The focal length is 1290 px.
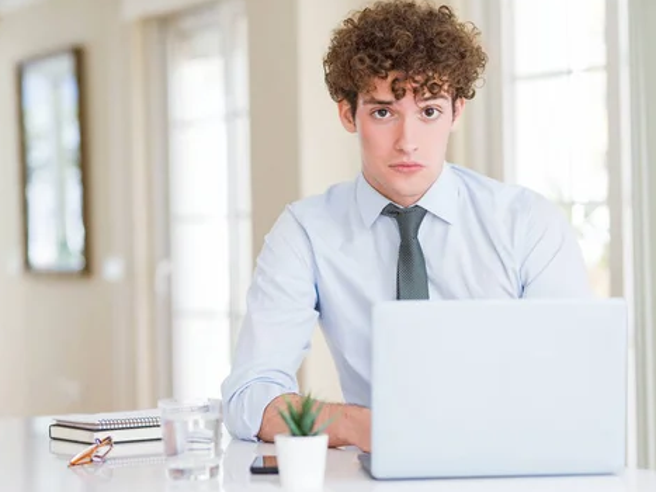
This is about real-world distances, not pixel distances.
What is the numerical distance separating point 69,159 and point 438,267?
460cm

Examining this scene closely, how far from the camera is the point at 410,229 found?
247 centimetres

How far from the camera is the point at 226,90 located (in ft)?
18.5

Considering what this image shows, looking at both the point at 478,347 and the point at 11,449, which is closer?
the point at 478,347

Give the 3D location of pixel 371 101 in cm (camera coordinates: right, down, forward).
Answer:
(8, -27, 241)

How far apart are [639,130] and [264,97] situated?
5.01ft

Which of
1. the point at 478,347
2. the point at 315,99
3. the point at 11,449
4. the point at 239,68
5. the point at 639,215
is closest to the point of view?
the point at 478,347

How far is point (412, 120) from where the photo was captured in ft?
7.82

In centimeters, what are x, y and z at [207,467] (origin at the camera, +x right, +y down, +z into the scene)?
(-17, 31, 181)

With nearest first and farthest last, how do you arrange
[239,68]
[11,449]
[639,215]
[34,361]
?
[11,449]
[639,215]
[239,68]
[34,361]

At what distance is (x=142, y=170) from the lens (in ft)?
20.2

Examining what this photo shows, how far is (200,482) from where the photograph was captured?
1.81 metres

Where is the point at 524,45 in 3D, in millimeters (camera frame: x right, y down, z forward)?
(646, -658, 4243)

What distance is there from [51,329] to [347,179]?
10.2 feet

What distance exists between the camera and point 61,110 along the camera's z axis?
22.5ft

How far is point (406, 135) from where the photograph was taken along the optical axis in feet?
7.81

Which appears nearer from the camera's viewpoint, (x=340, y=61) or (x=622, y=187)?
(x=340, y=61)

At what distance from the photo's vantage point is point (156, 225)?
614 cm

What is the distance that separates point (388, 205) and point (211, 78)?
3376 millimetres

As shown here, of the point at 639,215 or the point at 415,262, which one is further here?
the point at 639,215

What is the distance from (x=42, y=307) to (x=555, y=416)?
576cm

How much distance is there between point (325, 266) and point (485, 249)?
32 cm

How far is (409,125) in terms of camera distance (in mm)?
2376
